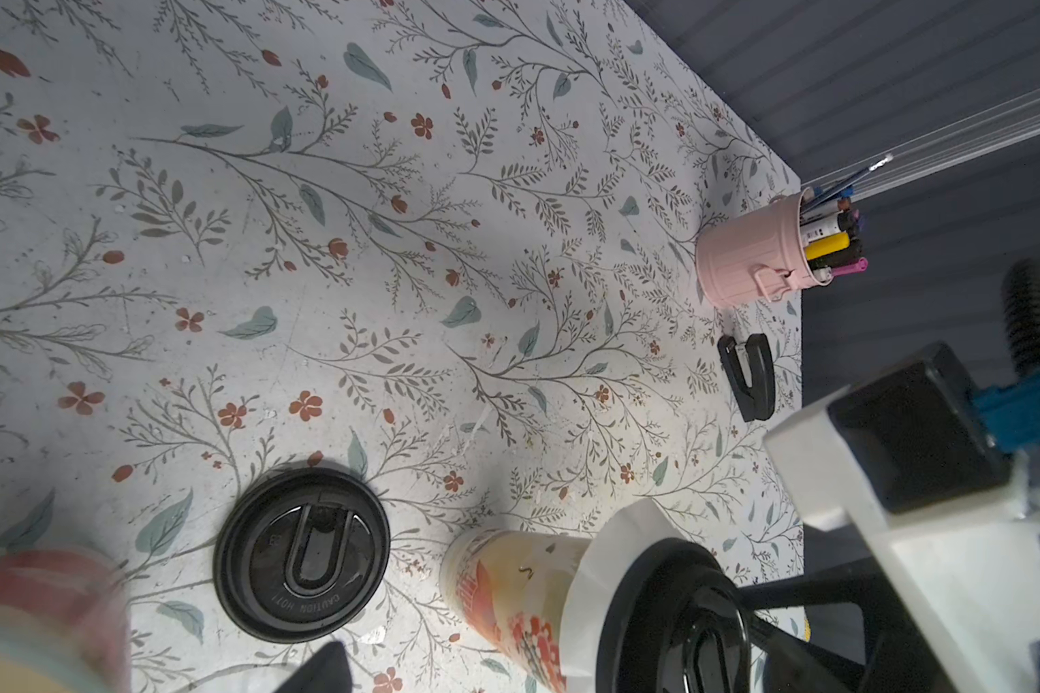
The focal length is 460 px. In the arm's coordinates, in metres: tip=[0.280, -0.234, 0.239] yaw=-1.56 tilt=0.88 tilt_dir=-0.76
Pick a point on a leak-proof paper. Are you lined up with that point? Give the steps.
Leak-proof paper: pixel (589, 615)
Where the gripper would land if it went straight down: (310, 538)
Offset right in the image ≈ 0.063 m
Offset up in the image ≈ -0.016 m
Image right, in the arm's axes = (cos(yaw), sin(yaw)) = (cos(-1.56), sin(-1.56)) = (0.011, -1.000)
Image up, in the arm's axes = (-sin(yaw), cos(yaw)) = (1.000, 0.011)
Move = offset right × image right + offset up × image up = 0.063 × (0.011, -1.000) + (-0.016) × (1.000, 0.011) = (-0.015, -0.063) m
New position = tip + move = (0.280, -0.234) + (-0.015, -0.063) = (0.265, -0.297) m
Distance to move = √((-0.015)² + (-0.063)²) = 0.065 m
Lined up (within 0.02 m)? 0.065 ≥ 0.02, so no
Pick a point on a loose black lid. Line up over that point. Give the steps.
Loose black lid: pixel (301, 553)
Where the gripper would land if it went straight down: (310, 538)
Offset right in the image ≈ -0.003 m
Offset up in the image ≈ -0.007 m
Image right, in the arm's axes = (cos(yaw), sin(yaw)) = (cos(-1.56), sin(-1.56)) = (0.011, -1.000)
Image up, in the arm's axes = (-sin(yaw), cos(yaw)) = (1.000, 0.011)
Move = offset right × image right + offset up × image up = -0.003 × (0.011, -1.000) + (-0.007) × (1.000, 0.011) = (-0.007, 0.003) m
New position = tip + move = (0.280, -0.234) + (-0.007, 0.003) = (0.273, -0.231) m
Distance to move = √((-0.007)² + 0.003²) = 0.008 m
Lined up before moving (within 0.02 m)? 0.008 < 0.02, so yes
